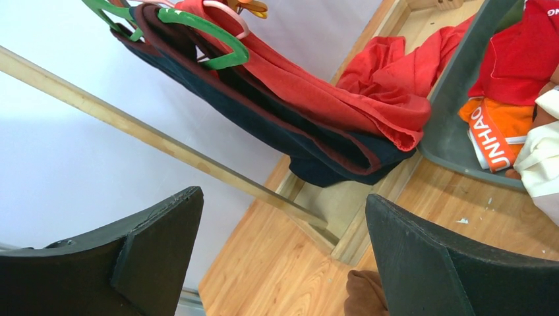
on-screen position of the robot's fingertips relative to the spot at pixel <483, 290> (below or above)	above
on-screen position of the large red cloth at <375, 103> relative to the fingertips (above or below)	above
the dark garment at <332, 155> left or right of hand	right
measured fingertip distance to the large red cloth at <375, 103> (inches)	9.0
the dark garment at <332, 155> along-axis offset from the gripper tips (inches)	5.5
